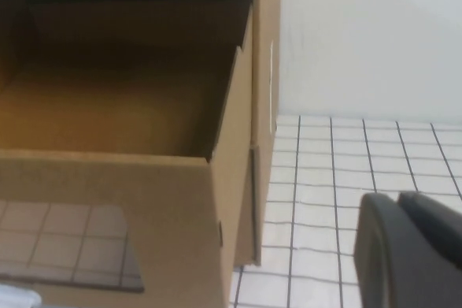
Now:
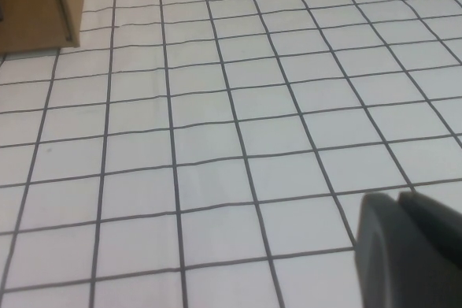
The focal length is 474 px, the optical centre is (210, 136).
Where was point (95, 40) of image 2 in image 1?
[275, 261]
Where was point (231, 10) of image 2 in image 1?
hidden
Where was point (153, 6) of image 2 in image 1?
[329, 229]
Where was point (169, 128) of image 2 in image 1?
out of view
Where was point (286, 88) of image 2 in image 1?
out of view
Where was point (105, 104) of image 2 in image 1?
out of view
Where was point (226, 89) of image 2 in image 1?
out of view
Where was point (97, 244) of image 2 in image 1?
out of view
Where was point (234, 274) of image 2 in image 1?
out of view
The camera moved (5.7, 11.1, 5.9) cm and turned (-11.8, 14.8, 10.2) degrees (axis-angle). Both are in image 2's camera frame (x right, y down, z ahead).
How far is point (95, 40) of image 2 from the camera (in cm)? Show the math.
Same point in image 1: (275, 261)
Lens distortion: small
Corrected for the turn = (275, 261) rotated by (11.8, -14.8, -10.2) degrees = (164, 158)
Parallax in y = 158 - 40 = 118 px
Pixels from centre = 158 - 136 = 22 px
Depth = (focal length * move down - pixels from centre * move ahead) / parallax = (474 * 11.1 - 22 * 5.9) / 118 = (5261.4 - 129.8) / 118 = 5131.6 / 118 = 43.5 cm
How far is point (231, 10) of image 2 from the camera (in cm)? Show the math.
Same point in image 1: hidden, so can't triangulate
Depth by eye ≈ 47.2 cm
